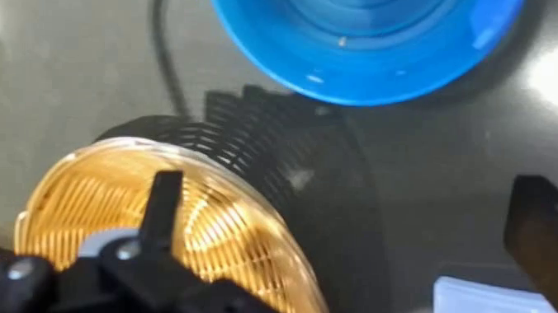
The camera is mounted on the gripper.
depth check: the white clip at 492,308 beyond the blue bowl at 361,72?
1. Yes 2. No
1
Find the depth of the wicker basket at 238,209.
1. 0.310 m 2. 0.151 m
1
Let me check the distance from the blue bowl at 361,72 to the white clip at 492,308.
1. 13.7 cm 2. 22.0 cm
1
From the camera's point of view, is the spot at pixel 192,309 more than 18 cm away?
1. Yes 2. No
2
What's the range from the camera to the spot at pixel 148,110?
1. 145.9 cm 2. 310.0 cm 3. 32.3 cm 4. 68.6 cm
3
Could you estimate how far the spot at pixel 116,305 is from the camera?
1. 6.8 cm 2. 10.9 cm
2
